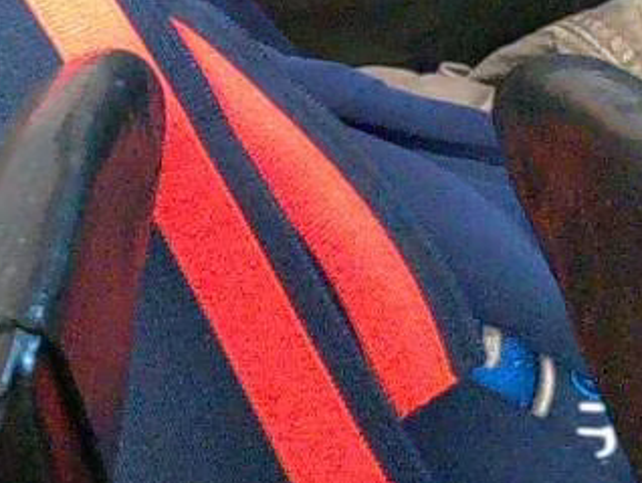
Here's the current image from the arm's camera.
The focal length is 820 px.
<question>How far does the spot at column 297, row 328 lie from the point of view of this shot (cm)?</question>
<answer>~12.4 cm</answer>
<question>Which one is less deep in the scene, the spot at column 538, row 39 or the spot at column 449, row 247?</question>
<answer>the spot at column 449, row 247</answer>
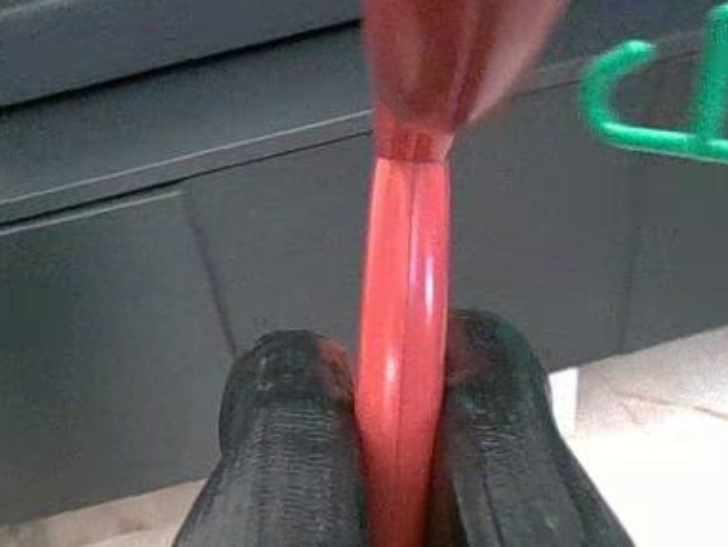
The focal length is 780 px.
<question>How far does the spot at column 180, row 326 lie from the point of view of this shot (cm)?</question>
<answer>~65.3 cm</answer>
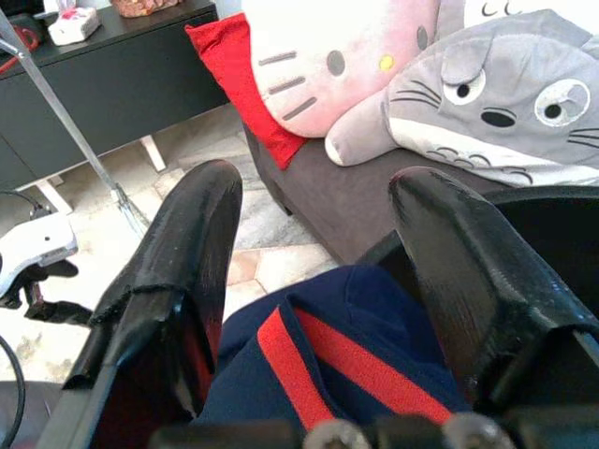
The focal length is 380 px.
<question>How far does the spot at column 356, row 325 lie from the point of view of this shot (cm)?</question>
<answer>~18.7 cm</answer>
